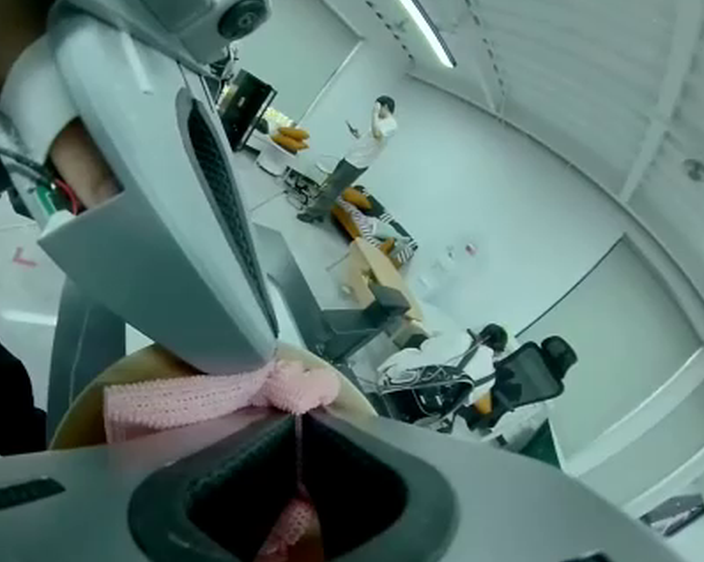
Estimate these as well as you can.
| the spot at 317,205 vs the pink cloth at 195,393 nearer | the pink cloth at 195,393 |
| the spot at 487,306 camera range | 299 cm |
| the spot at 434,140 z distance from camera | 353 cm |
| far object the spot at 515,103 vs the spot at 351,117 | the spot at 351,117 |
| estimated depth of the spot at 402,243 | 342 cm |
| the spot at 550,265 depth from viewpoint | 264 cm |
